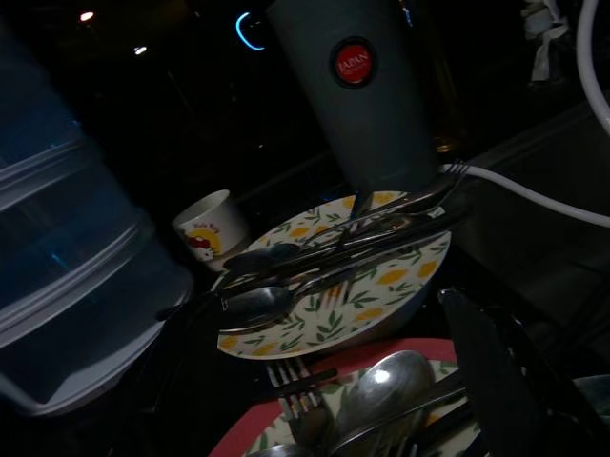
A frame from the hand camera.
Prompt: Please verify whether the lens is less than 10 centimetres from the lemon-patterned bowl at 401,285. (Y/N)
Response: N

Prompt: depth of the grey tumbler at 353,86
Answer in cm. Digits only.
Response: 37.5

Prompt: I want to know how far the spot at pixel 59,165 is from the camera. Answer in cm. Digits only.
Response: 35.3

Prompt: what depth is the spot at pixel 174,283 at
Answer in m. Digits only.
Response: 0.475

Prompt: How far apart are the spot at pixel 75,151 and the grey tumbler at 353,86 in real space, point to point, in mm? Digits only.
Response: 278

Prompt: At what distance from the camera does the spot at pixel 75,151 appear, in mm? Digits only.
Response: 372

